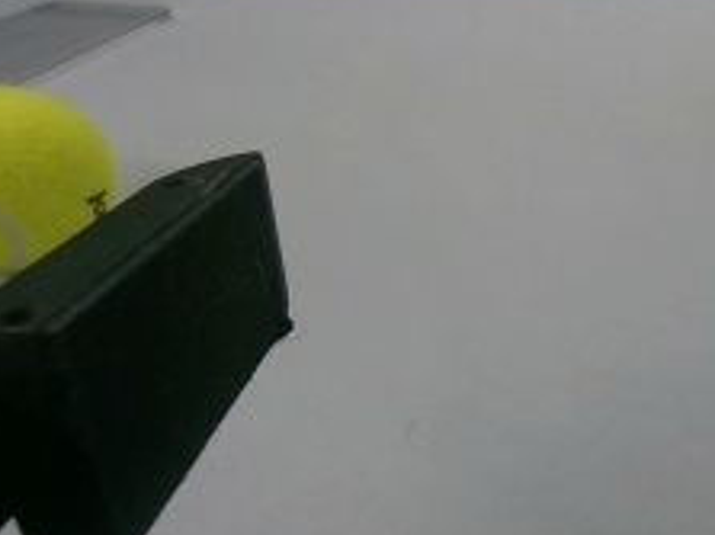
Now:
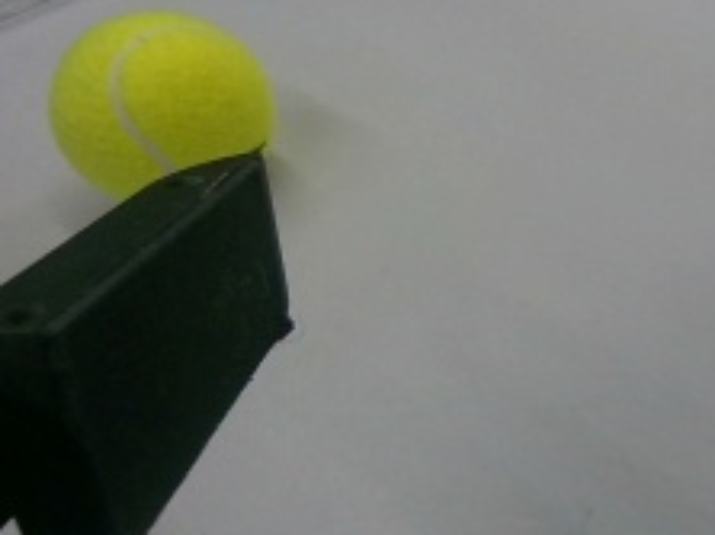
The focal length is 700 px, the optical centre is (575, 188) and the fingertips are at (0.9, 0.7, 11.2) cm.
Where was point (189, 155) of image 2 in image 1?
[19, 203]
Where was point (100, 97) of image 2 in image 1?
out of view
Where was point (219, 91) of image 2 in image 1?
[45, 141]
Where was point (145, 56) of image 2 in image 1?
out of view
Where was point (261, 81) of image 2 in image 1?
[93, 136]
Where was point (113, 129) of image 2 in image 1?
out of view
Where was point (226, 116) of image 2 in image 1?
[54, 165]
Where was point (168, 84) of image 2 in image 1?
out of view
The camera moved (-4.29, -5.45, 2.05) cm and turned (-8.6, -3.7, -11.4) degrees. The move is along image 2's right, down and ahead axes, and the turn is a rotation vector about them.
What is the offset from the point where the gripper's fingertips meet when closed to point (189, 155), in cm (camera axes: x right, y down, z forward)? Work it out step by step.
In image 1: (19, 203)
Lens distortion: small
With the camera's turn undone = (19, 203) rotated by (8.6, 3.7, 11.4) degrees = (97, -3)
Parallax in y = -3 − 155 = -158 px
Pixels from centre = -3 − 188 = -191 px
Depth = (focal length × move down − pixels from centre × move ahead) / parallax = (700 × (-5.45) − (-191) × 2.05) / (-158) = (-3815 − (-391.55)) / (-158) = -3423.45 / (-158) = 21.7 cm
Right of the camera = (x − centre x) × depth / focal length = (189 − 575) × 21.7 / 700 = -12.0 cm
Down from the camera = (y − centre y) × depth / focal length = (155 − 188) × 21.7 / 700 = -1.0 cm
Offset = (right, down, depth) − fingertips = (-12.0, -1.0, 21.7) − (0.9, 0.7, 11.2) = (-12.9, -1.7, 10.5) cm
Between the fingers? no
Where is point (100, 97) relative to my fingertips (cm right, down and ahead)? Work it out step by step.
In image 1: out of view, so can't triangulate
Estimated depth ≈ 20.4 cm
Right of the camera ≈ -14.0 cm
Down from the camera ≈ -2.7 cm
Offset = (right, down, depth) − fingertips = (-14.0, -2.7, 20.4) − (0.9, 0.7, 11.2) = (-14.9, -3.4, 9.2) cm
Between the fingers? no
